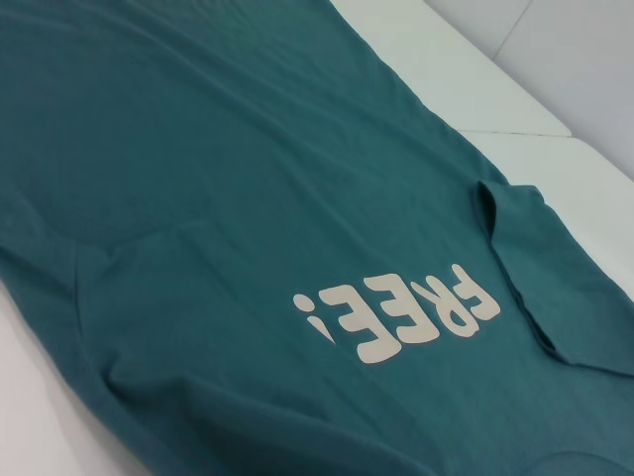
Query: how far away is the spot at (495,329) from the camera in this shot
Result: I'd estimate 40.9 cm.
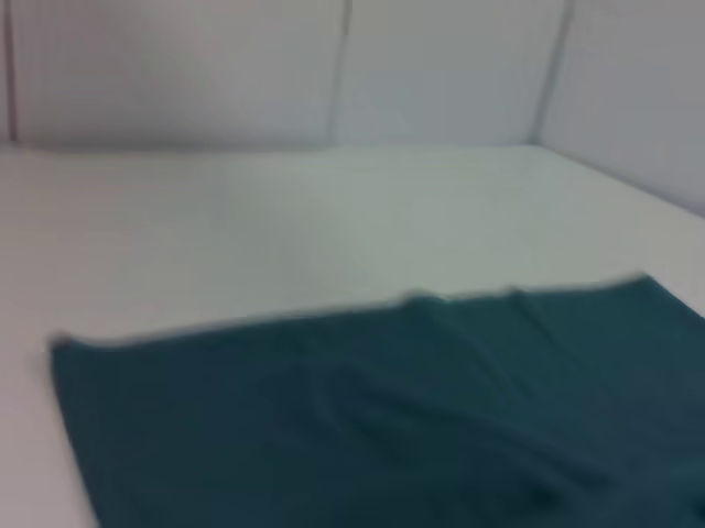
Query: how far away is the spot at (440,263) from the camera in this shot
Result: I'd estimate 63.8 cm.
